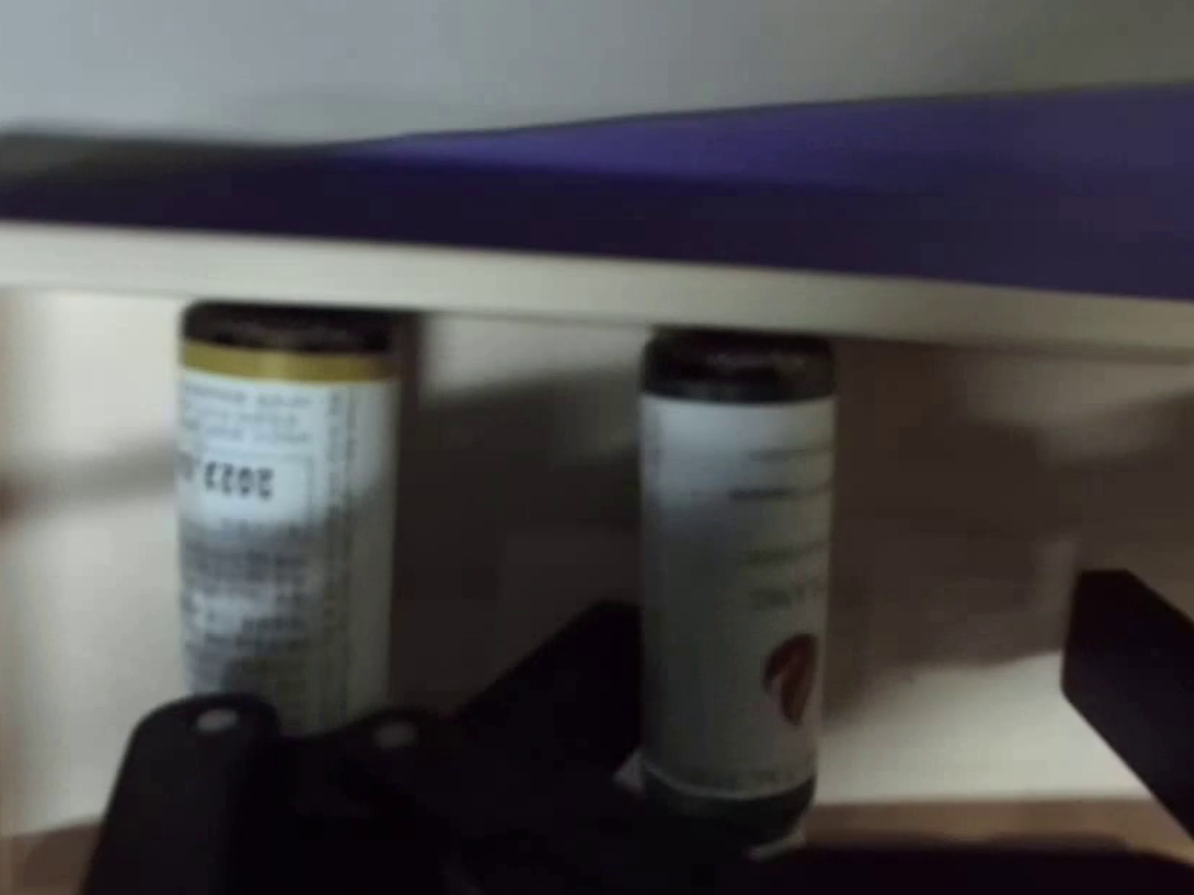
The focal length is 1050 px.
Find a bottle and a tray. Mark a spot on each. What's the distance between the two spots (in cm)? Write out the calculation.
Bottle: pixel (733, 572), depth ≈ 13.1 cm
Tray: pixel (515, 288), depth ≈ 11.5 cm
Offset in the image plane ≈ 4.1 cm
Depth offset = 13.1 − 11.5 = 1.6 cm
Distance = √(offset in the image plane² + depth offset²) = √(4.1² + 1.6²) = 4.4 cm
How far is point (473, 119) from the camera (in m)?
0.140
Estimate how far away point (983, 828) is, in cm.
18.1
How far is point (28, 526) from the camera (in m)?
0.140
